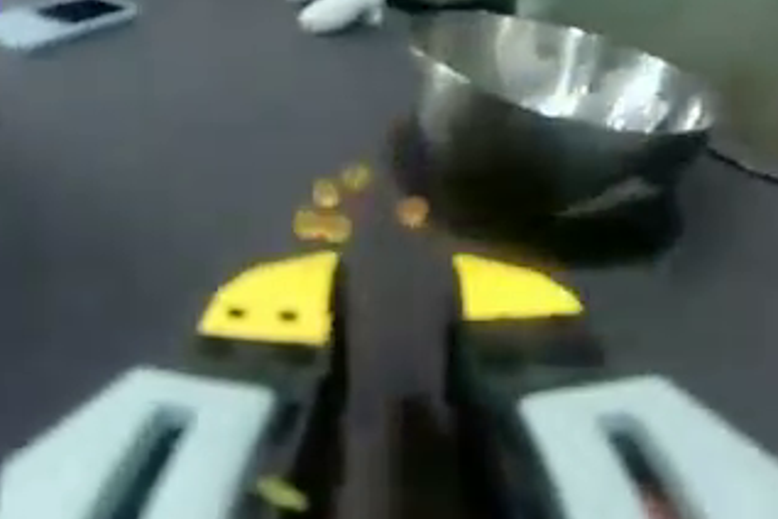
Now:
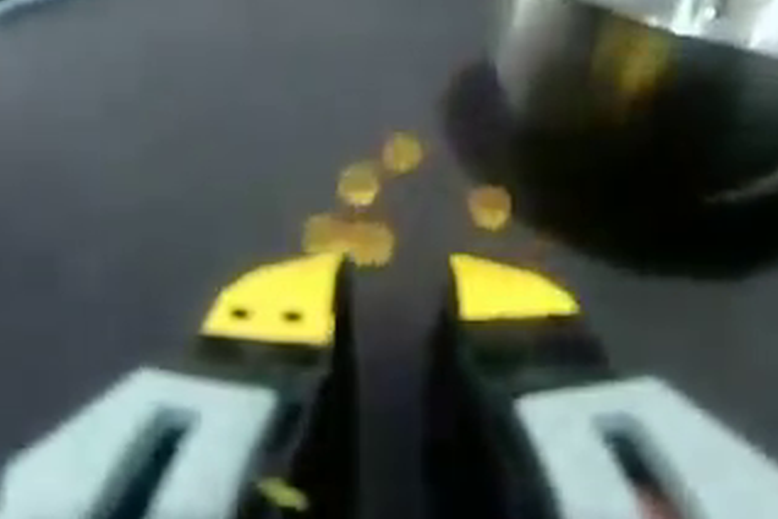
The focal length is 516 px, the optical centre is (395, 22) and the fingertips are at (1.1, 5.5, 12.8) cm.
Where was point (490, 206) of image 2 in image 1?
[411, 211]
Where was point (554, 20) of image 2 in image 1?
[454, 95]
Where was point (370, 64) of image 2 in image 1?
[330, 113]
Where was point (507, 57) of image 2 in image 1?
[429, 115]
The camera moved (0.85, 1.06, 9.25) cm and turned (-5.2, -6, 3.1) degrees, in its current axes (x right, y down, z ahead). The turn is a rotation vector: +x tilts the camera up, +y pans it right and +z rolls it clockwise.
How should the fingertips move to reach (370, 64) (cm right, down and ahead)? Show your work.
Match in image 1: (330, 113)
Lens distortion: too large to triangulate
Estimated depth ≈ 28.3 cm
Right of the camera = (x − centre x) × depth ÷ focal length = (370 − 395) × 28.3 ÷ 516 = -1.4 cm
Down from the camera = (y − centre y) × depth ÷ focal length = (64 − 22) × 28.3 ÷ 516 = 2.3 cm
Offset = (right, down, depth) − fingertips = (-1.4, 2.3, 28.3) − (1.1, 5.5, 12.8) = (-2.5, -3.2, 15.5) cm
Between the fingers? no
